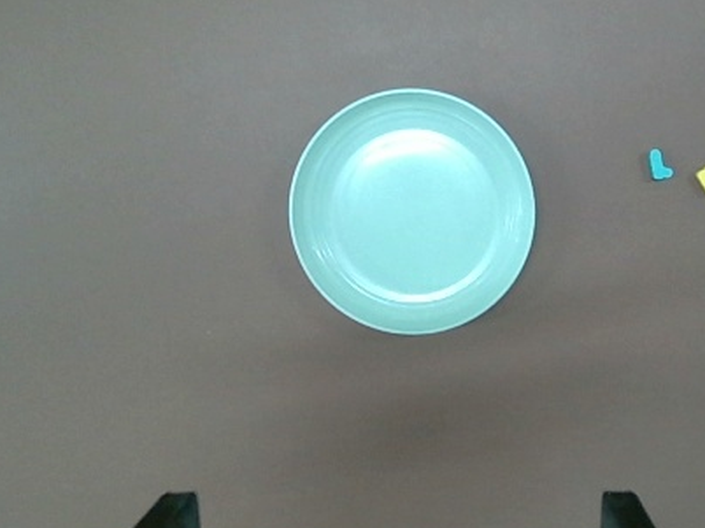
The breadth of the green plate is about 0.196 m.
